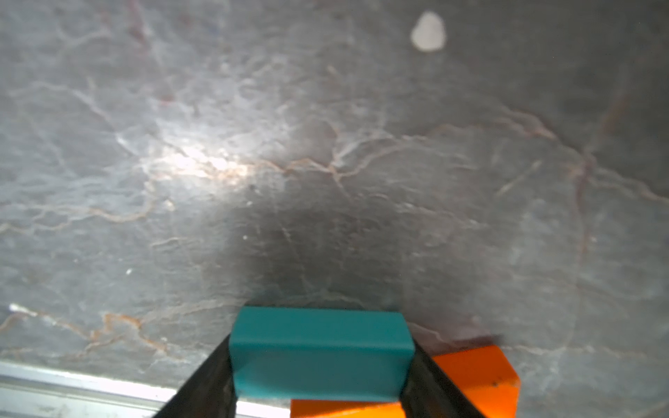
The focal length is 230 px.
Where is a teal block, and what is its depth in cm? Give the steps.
Location: (328, 354)
Edges: (229, 351), (412, 357)
Span in the image = √((412 - 229)² + (357 - 351)²) = 183 px
Physical span ≈ 6.0 cm
Depth = focal length × physical span / span in the image = 230 × 6.0 / 183 = 7.5 cm
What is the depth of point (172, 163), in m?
0.066
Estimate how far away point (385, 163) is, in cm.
6.6
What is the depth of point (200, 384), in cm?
6.7
